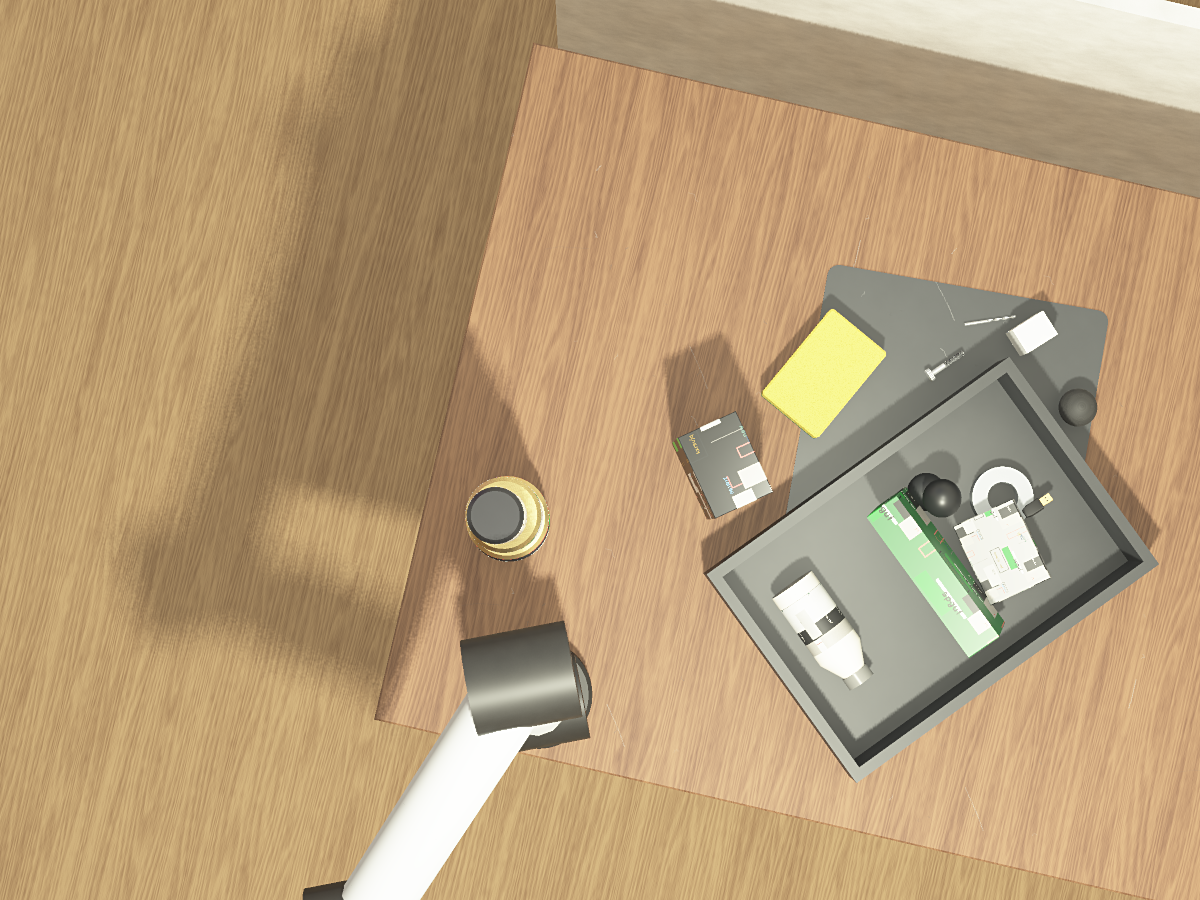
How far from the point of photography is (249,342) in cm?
341.7

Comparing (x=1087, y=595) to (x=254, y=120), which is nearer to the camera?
(x=1087, y=595)

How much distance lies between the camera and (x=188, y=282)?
3.419m

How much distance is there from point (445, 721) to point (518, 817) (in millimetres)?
858

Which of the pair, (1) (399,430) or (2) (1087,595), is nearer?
(2) (1087,595)

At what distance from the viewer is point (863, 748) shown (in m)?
2.569

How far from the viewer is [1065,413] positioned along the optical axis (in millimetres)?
2554

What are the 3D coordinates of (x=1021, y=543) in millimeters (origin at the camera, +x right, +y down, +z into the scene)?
(431, 96, 2520)

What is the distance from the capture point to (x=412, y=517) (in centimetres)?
341.0

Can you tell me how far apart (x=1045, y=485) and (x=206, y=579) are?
1313 mm

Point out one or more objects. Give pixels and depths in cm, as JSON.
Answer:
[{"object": "bottle", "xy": [823, 629], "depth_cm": 252.2}, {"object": "ball", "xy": [1078, 407], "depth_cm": 254.6}]

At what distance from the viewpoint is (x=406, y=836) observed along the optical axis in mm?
2184

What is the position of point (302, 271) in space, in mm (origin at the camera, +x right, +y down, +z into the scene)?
(-413, -248, 3421)

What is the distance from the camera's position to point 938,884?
3399mm

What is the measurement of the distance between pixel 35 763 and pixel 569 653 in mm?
1526

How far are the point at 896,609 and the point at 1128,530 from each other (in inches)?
9.93

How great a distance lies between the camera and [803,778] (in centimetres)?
257.1
